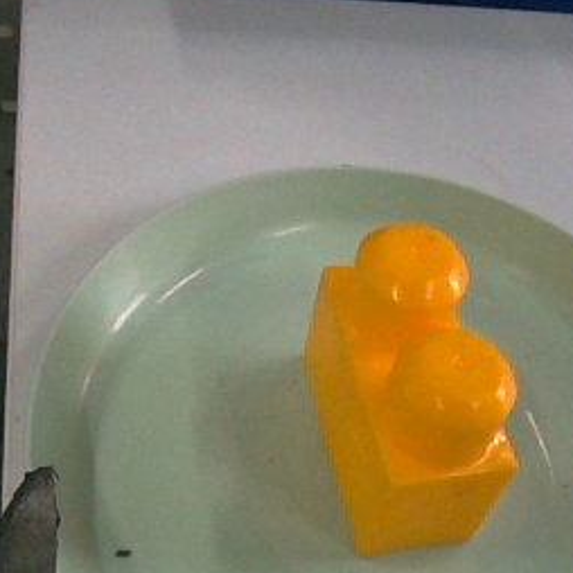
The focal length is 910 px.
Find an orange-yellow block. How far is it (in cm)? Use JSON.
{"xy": [416, 395], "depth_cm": 18.8}
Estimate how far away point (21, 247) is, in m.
0.264
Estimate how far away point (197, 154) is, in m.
0.308
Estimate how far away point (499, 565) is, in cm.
22.7
